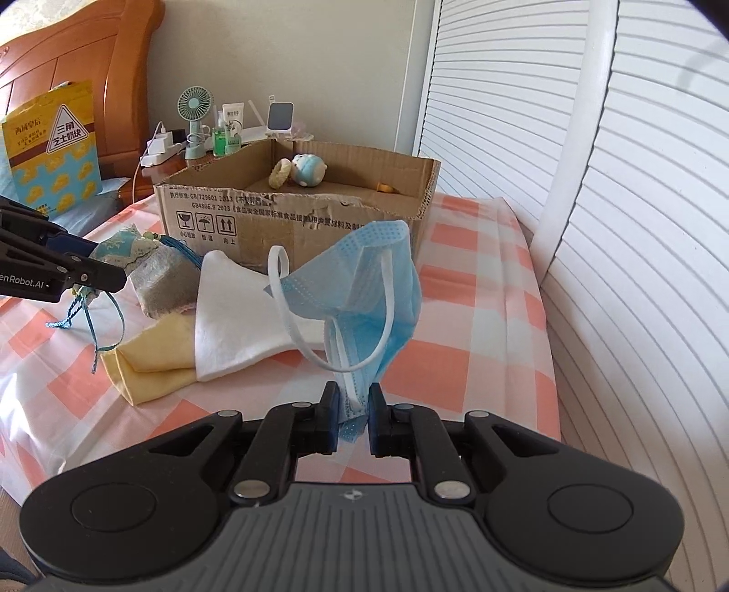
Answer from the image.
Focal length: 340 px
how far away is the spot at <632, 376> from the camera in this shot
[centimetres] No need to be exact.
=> 24
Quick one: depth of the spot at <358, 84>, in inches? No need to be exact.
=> 35
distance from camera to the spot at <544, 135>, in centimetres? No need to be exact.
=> 40
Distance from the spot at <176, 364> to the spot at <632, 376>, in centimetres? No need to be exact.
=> 39
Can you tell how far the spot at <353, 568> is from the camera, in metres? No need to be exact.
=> 0.04
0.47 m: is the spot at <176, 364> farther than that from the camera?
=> Nope.
